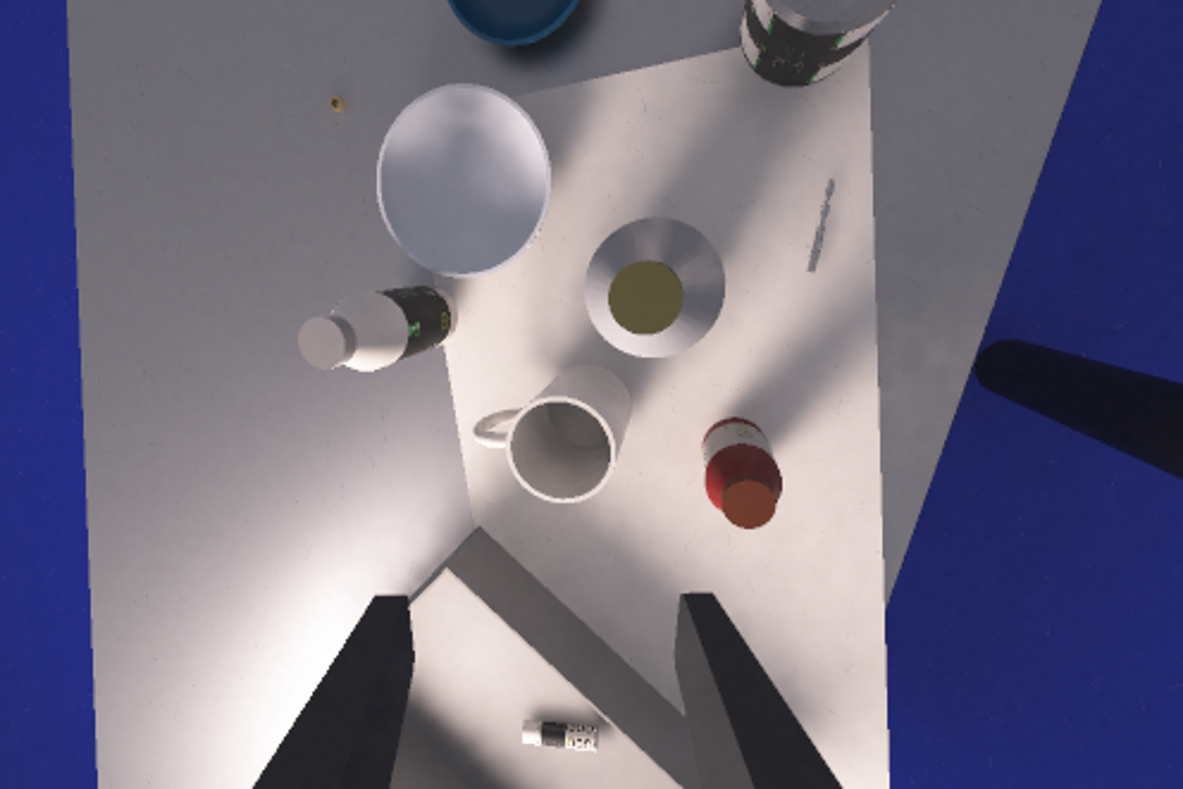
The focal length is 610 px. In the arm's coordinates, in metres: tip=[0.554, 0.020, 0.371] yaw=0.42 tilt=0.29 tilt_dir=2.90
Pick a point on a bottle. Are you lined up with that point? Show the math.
Bottle: pixel (654, 287)
Going straight down, the gripper lands at: (654, 336)
Error right in the picture ≈ 0.009 m
Error up in the picture ≈ 0.047 m
Picture right, in the arm's axes = (cos(yaw), sin(yaw)) = (cos(0.42), sin(0.42)) = (0.913, 0.408)
Picture up, in the arm's axes = (-sin(yaw), cos(yaw)) = (-0.408, 0.913)
Move = error right * picture right + error up * picture up = 0.009 * (0.913, 0.408) + 0.047 * (-0.408, 0.913) = (-0.011, 0.047) m
Goal = tip + move = (0.554, 0.020) + (-0.011, 0.047) = (0.543, 0.067) m
Distance to move = sqrt((-0.011)^2 + 0.047^2) = 0.048 m
Lined up (within 0.02 m)? 0.048 >= 0.02, so no
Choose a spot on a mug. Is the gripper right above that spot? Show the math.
Mug: pixel (564, 435)
Going straight down, the gripper lands at: (654, 336)
Error right in the picture ≈ -0.067 m
Error up in the picture ≈ -0.079 m
Picture right, in the arm's axes = (cos(yaw), sin(yaw)) = (cos(0.42), sin(0.42)) = (0.913, 0.408)
Picture up, in the arm's axes = (-sin(yaw), cos(yaw)) = (-0.408, 0.913)
Move = error right * picture right + error up * picture up = -0.067 * (0.913, 0.408) + (-0.079) * (-0.408, 0.913) = (-0.029, -0.099) m
Goal = tip + move = (0.554, 0.020) + (-0.029, -0.099) = (0.525, -0.079) m
Distance to move = sqrt((-0.029)^2 + (-0.099)^2) = 0.103 m
Lined up (within 0.02 m)? 0.103 >= 0.02, so no
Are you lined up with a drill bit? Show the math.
Drill bit: pixel (821, 227)
Going straight down, the gripper lands at: (654, 336)
Error right in the picture ≈ 0.108 m
Error up in the picture ≈ 0.075 m
Picture right, in the arm's axes = (cos(yaw), sin(yaw)) = (cos(0.42), sin(0.42)) = (0.913, 0.408)
Picture up, in the arm's axes = (-sin(yaw), cos(yaw)) = (-0.408, 0.913)
Move = error right * picture right + error up * picture up = 0.108 * (0.913, 0.408) + 0.075 * (-0.408, 0.913) = (0.068, 0.113) m
Goal = tip + move = (0.554, 0.020) + (0.068, 0.113) = (0.622, 0.133) m
Distance to move = sqrt(0.068^2 + 0.113^2) = 0.132 m
Lined up (within 0.02 m)? 0.132 >= 0.02, so no
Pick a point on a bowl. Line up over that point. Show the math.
Bowl: pixel (463, 179)
Going straight down, the gripper lands at: (654, 336)
Error right in the picture ≈ -0.143 m
Error up in the picture ≈ 0.115 m
Picture right, in the arm's axes = (cos(yaw), sin(yaw)) = (cos(0.42), sin(0.42)) = (0.913, 0.408)
Picture up, in the arm's axes = (-sin(yaw), cos(yaw)) = (-0.408, 0.913)
Move = error right * picture right + error up * picture up = -0.143 * (0.913, 0.408) + 0.115 * (-0.408, 0.913) = (-0.177, 0.047) m
Goal = tip + move = (0.554, 0.020) + (-0.177, 0.047) = (0.377, 0.067) m
Distance to move = sqrt((-0.177)^2 + 0.047^2) = 0.183 m
Lined up already (within 0.02 m)? 0.183 >= 0.02, so no
